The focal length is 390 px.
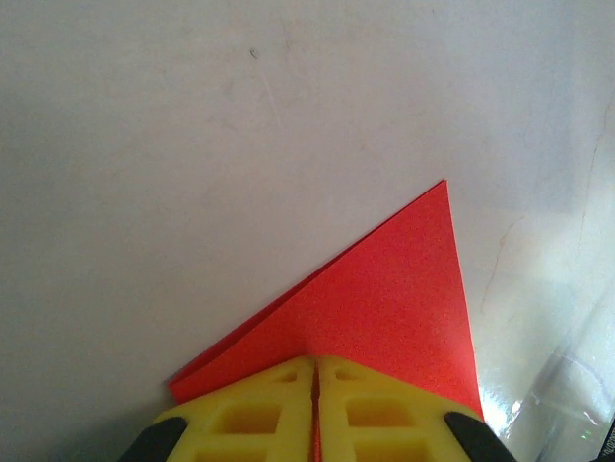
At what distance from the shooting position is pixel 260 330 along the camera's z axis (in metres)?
0.083

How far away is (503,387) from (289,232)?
14.7 centimetres

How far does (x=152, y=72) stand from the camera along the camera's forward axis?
0.062 meters

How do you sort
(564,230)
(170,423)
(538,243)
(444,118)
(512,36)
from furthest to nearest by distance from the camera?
1. (564,230)
2. (538,243)
3. (512,36)
4. (444,118)
5. (170,423)

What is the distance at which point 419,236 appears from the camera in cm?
11.6

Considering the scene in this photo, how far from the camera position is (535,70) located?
156 mm

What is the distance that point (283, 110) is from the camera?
3.14 inches

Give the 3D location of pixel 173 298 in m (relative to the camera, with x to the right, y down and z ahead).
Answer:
(-0.024, 0.012, 0.069)

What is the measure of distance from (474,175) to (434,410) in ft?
0.302

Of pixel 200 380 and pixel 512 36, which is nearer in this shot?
pixel 200 380

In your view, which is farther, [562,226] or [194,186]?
[562,226]

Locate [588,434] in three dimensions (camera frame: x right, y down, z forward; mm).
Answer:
(218, 158, 298)

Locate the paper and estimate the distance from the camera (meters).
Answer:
[386, 300], 0.110 meters

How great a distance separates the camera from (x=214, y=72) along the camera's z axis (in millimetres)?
69

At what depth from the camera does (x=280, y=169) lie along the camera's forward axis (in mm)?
81

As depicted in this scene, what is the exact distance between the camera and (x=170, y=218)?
0.067 metres

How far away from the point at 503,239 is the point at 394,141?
0.080 metres

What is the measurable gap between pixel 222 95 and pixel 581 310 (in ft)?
0.881
